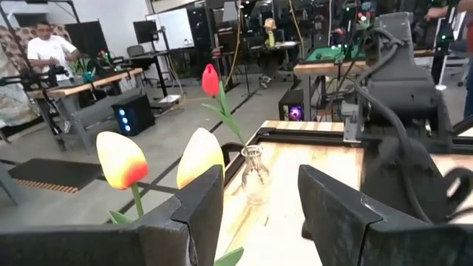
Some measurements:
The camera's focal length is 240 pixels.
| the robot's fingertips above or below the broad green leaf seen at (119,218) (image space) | Above |
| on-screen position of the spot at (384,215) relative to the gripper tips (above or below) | Below |
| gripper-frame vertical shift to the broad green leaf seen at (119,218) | 0.065 metres down |
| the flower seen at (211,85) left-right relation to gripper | Left |
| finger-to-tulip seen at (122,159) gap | 0.116 metres |
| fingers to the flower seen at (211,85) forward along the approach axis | 0.317 metres |
